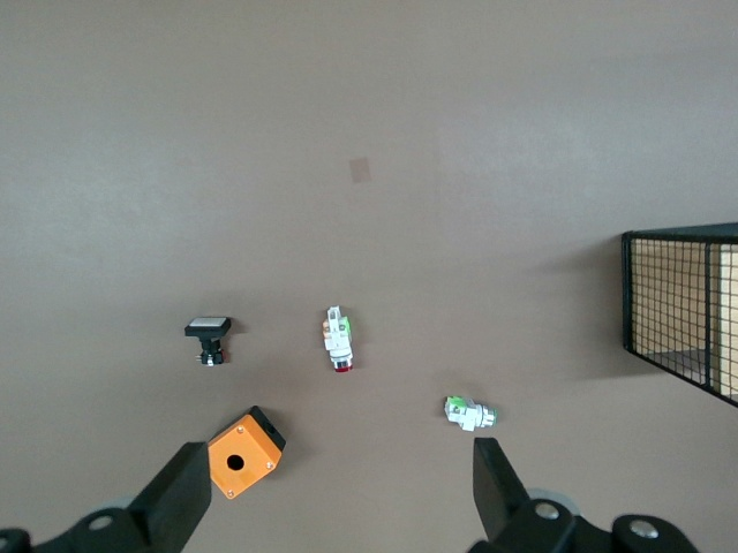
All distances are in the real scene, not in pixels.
Question: How far would I have to move to get from the spot at (662, 74) to the spot at (378, 157) in a straight line? Round it.
Answer: About 36 centimeters apart.

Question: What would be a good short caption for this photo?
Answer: Small parts between gripper fingers

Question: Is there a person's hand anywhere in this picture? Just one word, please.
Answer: No

Question: What is the Euclidean distance between the spot at (309, 400) and the spot at (609, 182)? Round it.
Answer: Roughly 48 centimeters in a straight line.

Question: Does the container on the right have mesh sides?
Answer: Yes, black wire mesh

Question: Kindly provide the distance between the point near (338, 342) and the spot at (12, 174). Round it.
Answer: Roughly 48 centimeters in a straight line.

Question: Estimate the camera's range to the point near (338, 342). Round it.
Answer: I'd say 56 centimeters.

